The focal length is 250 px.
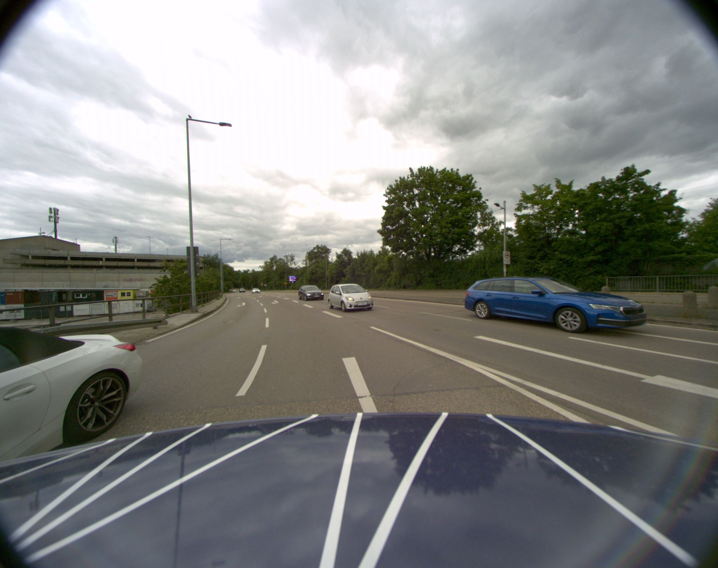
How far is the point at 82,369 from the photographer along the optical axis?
2674 millimetres

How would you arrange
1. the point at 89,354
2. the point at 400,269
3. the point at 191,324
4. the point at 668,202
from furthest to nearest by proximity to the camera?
the point at 400,269, the point at 668,202, the point at 191,324, the point at 89,354

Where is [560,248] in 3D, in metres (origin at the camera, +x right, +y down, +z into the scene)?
(16.00, -3.06, 20.19)

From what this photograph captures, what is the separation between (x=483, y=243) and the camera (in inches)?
1087

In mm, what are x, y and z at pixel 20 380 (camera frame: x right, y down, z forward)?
(-2949, 809, 2188)

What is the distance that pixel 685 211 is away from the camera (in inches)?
732

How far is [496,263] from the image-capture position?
25210mm

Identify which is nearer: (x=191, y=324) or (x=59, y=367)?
(x=59, y=367)

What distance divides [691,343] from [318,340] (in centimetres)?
876

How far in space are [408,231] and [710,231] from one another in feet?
99.9

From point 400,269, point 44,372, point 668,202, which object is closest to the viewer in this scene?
point 44,372

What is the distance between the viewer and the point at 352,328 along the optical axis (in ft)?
28.7

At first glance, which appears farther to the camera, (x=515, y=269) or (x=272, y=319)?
(x=515, y=269)

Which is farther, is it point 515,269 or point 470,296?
point 515,269

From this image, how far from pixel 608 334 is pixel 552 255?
17.8 meters

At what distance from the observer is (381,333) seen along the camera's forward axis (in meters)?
7.76

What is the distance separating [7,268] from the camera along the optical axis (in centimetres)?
6951

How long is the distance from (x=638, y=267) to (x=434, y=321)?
24863 millimetres

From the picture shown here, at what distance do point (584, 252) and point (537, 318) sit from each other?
17866mm

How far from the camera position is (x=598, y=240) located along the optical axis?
68.8ft

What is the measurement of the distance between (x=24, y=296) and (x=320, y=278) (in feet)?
201

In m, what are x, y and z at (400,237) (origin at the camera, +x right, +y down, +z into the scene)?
(4.94, -5.96, 30.84)

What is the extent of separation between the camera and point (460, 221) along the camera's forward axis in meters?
26.8
